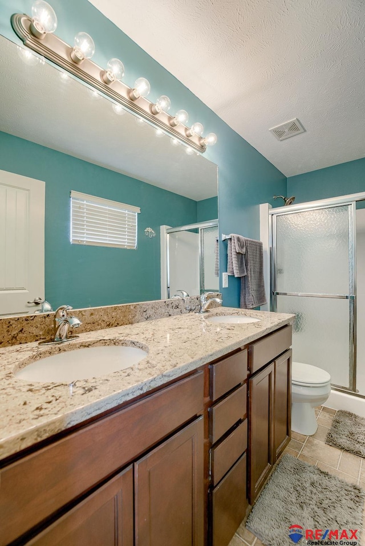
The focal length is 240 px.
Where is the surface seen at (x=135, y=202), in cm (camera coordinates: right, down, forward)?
(-26, -39, 130)

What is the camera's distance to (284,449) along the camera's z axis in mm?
1441

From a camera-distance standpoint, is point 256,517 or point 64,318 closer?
point 64,318

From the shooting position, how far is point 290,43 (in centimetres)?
133

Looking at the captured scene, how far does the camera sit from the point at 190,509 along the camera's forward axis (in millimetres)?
743

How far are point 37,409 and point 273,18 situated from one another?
1891 millimetres

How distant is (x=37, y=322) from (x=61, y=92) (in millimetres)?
972

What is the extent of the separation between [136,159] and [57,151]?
0.43 m

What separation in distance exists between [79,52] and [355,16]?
1374 mm

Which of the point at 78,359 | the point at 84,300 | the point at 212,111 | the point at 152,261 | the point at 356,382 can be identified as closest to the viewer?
the point at 78,359

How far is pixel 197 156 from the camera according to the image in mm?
1702

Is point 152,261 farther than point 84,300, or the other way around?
point 152,261

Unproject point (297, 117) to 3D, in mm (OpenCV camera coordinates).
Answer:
(948, -1275, 1937)

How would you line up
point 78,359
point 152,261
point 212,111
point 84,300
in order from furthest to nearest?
1. point 212,111
2. point 152,261
3. point 84,300
4. point 78,359

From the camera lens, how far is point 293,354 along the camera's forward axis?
8.07ft

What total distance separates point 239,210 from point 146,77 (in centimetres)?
120

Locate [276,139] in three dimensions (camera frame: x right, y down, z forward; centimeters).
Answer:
(89, -127, 225)

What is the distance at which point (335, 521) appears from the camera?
109 cm

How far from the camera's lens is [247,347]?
3.43 feet

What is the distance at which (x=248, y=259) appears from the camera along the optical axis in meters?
2.04

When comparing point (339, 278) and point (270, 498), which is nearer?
point (270, 498)

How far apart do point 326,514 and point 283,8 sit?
246 cm

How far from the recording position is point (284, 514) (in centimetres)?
113
